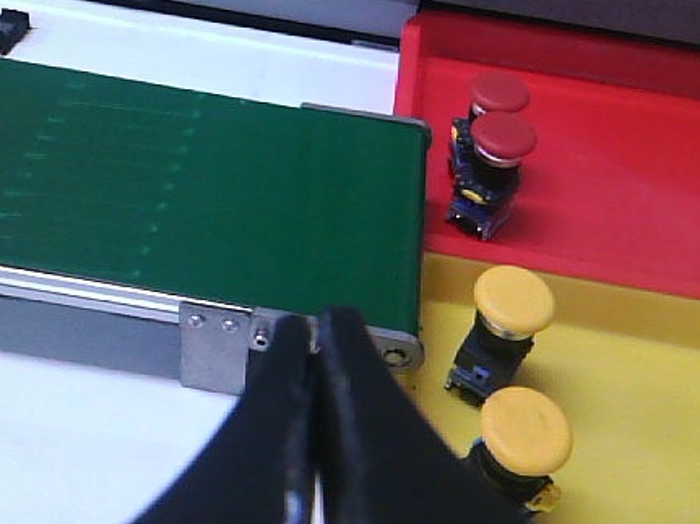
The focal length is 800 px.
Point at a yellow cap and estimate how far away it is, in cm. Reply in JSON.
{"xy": [527, 435], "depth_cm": 32.7}
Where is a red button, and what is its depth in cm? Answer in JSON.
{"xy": [502, 135], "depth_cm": 46.3}
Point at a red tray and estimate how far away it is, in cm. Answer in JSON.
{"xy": [682, 171], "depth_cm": 57.0}
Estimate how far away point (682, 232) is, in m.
0.524
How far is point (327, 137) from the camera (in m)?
0.456
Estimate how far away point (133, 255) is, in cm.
38.1
